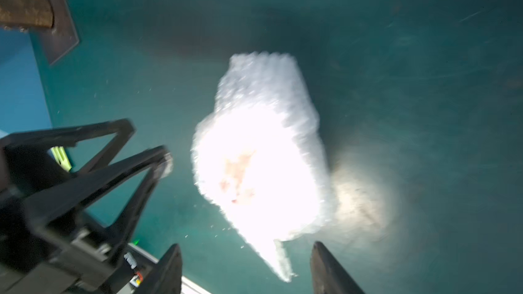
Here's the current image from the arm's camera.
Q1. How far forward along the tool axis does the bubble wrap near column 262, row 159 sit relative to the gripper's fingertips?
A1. 7.2 centimetres.

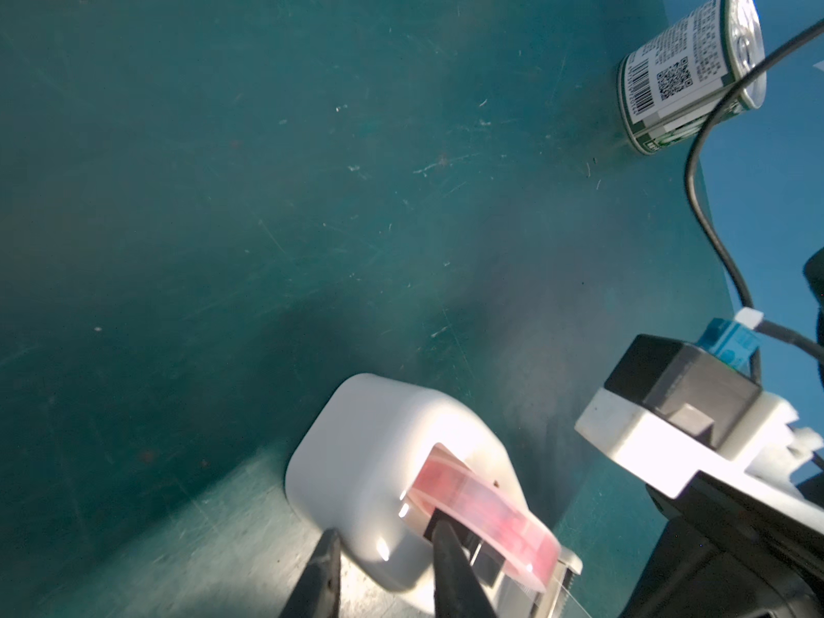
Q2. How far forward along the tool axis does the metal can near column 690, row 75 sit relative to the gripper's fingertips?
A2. 19.6 centimetres.

